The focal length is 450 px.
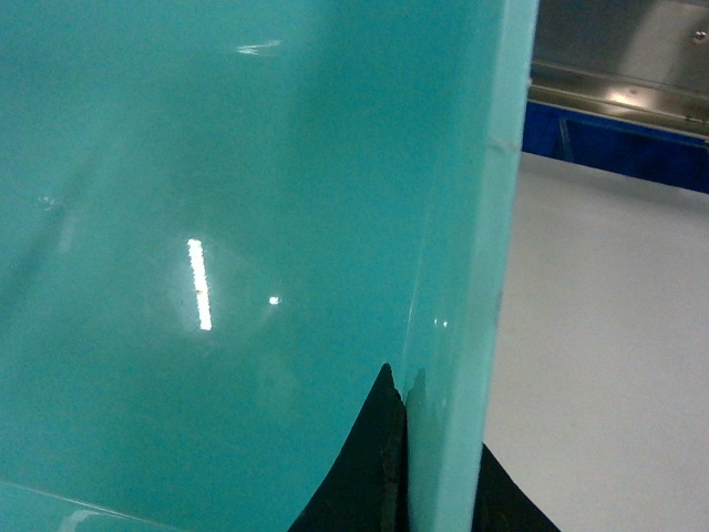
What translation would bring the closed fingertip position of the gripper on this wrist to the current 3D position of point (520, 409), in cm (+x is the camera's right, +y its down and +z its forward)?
(11.1, 8.0, 23.6)

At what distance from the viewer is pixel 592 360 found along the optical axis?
35.9 centimetres

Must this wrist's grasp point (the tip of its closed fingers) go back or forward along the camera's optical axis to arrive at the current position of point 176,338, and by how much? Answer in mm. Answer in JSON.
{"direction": "forward", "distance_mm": 60}

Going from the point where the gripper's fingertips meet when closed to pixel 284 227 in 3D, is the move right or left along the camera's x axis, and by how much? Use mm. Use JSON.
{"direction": "left", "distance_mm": 37}

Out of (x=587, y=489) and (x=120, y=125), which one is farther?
(x=587, y=489)

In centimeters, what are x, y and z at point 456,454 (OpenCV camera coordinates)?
(1.4, 2.6, 6.4)

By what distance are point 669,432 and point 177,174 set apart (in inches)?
14.89

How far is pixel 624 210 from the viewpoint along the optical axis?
427mm

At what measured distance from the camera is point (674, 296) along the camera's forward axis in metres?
0.39

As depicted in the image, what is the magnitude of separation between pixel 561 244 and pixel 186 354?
35.5cm

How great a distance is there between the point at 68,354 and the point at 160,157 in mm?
81

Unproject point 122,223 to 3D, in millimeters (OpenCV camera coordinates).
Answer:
(-91, -20, 168)

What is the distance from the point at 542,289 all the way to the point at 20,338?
0.36 metres

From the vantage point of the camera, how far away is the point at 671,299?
387 millimetres

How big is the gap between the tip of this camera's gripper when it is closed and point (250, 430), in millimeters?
81

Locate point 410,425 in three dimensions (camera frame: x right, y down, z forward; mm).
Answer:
(9, 28, 83)

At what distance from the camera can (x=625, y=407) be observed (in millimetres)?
341

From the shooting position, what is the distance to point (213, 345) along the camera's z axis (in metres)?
0.16

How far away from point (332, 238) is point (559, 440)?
26.9 centimetres

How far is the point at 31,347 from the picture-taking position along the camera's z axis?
0.17m

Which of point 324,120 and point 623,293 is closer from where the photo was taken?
point 324,120

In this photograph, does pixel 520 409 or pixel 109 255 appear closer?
pixel 109 255

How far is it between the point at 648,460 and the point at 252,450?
308 millimetres

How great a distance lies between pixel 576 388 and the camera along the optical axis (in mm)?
347

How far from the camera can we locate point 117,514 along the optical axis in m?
0.16
